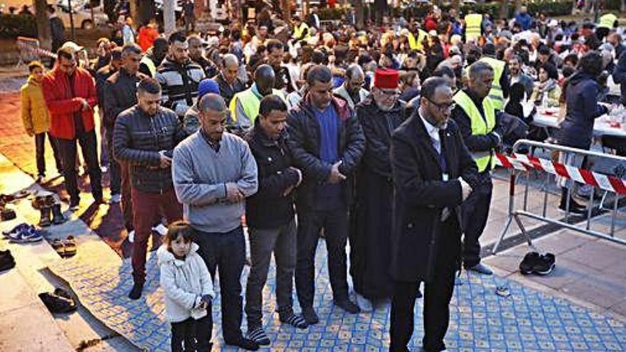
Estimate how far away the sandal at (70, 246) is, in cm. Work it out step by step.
Opposite edges: (69, 235), (71, 257)
Actual size ≈ 23.5 cm
Apparent size = sqrt((71 - 69)^2 + (257 - 235)^2) = 22 px
Focal length ≈ 660 px
Distance = focal length * actual size / apparent size = 660 * 23.5 / 22 = 705.0 cm
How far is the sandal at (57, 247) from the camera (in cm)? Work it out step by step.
Opposite edges: (50, 239), (64, 255)
Actual size ≈ 23.2 cm
Apparent size = sqrt((64 - 50)^2 + (255 - 239)^2) = 21 px
Distance = focal length * actual size / apparent size = 660 * 23.2 / 21 = 729.1 cm
